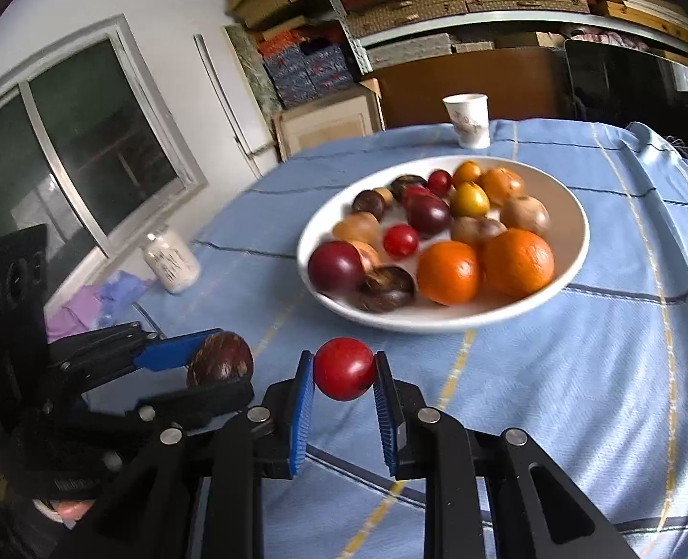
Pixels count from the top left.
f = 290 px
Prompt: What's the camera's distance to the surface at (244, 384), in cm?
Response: 11.8cm

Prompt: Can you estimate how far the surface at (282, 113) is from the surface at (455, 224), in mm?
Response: 1638mm

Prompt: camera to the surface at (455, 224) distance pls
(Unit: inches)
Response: 7.9in

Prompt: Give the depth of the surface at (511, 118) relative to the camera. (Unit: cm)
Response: 92.4cm

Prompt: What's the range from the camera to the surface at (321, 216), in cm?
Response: 30.1cm

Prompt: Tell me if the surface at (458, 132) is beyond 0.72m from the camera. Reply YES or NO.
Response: NO

